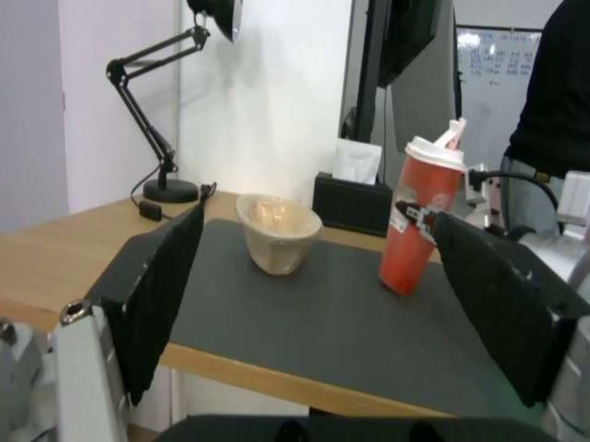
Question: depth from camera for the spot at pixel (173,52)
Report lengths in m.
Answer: About 0.915 meters.

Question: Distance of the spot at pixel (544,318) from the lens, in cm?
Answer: About 8.1 centimeters.

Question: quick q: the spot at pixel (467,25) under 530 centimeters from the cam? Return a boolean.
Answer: True

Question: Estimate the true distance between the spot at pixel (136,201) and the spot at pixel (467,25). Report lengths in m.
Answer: About 2.740 meters.

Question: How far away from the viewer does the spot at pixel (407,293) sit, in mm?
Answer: About 488 millimeters.

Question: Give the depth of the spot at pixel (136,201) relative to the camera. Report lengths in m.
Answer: About 0.760 meters.

